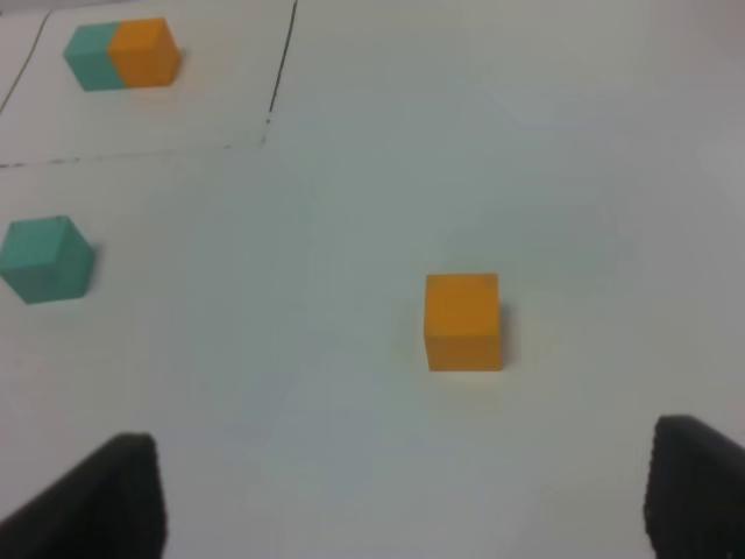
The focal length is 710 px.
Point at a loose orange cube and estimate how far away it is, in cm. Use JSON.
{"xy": [465, 323], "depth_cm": 38.0}
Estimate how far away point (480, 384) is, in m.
0.394
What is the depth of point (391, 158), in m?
0.517
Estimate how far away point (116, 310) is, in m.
0.459
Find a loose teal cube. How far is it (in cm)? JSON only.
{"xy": [45, 260], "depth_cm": 44.6}
